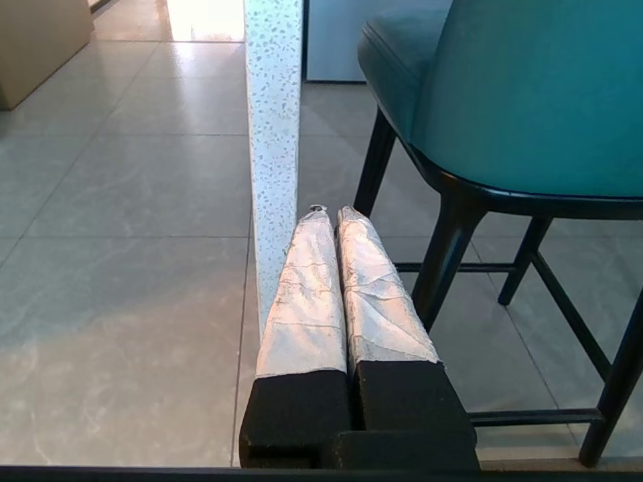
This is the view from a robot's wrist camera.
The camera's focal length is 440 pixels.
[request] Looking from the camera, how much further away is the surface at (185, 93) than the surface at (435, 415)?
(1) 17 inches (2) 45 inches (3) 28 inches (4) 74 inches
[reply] 4
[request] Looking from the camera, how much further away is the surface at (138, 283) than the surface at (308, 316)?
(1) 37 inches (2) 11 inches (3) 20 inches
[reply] 1
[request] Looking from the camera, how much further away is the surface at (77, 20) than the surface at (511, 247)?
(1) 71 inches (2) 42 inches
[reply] 2
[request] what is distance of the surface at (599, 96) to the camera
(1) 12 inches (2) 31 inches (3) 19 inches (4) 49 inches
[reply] 1
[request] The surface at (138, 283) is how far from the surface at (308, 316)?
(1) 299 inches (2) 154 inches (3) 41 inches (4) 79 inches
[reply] 3
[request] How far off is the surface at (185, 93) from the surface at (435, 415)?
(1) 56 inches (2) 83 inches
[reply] 2
